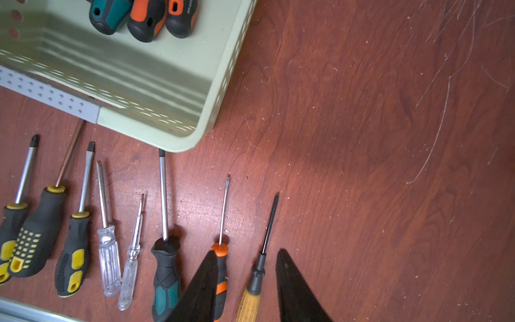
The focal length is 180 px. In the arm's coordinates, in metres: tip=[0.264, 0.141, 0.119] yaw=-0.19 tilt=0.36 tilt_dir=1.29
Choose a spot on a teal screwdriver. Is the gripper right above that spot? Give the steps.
Teal screwdriver: pixel (167, 292)
Going straight down, the gripper lands at: (248, 196)
Error right in the picture ≈ -0.086 m
Error up in the picture ≈ -0.091 m
Picture right, in the arm's axes = (cos(yaw), sin(yaw)) = (cos(-0.19), sin(-0.19)) = (0.982, -0.189)
Picture up, in the arm's axes = (-sin(yaw), cos(yaw)) = (0.189, 0.982)
Move = error right × picture right + error up × picture up = -0.086 × (0.982, -0.189) + (-0.091) × (0.189, 0.982) = (-0.102, -0.073) m
Goal = tip + move = (0.264, 0.141) + (-0.102, -0.073) = (0.162, 0.068) m
Length of the move = √((-0.102)² + (-0.073)²) = 0.125 m
Lined up (within 0.02 m)? 0.125 ≥ 0.02, so no
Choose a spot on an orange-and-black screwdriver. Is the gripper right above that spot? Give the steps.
Orange-and-black screwdriver: pixel (181, 17)
Going straight down, the gripper lands at: (248, 196)
Error right in the picture ≈ -0.060 m
Error up in the picture ≈ 0.159 m
Picture right, in the arm's axes = (cos(yaw), sin(yaw)) = (cos(-0.19), sin(-0.19)) = (0.982, -0.189)
Picture up, in the arm's axes = (-sin(yaw), cos(yaw)) = (0.189, 0.982)
Move = error right × picture right + error up × picture up = -0.060 × (0.982, -0.189) + 0.159 × (0.189, 0.982) = (-0.029, 0.167) m
Goal = tip + move = (0.264, 0.141) + (-0.029, 0.167) = (0.235, 0.308) m
Length of the move = √((-0.029)² + 0.167²) = 0.169 m
Lined up (within 0.02 m)? 0.169 ≥ 0.02, so no
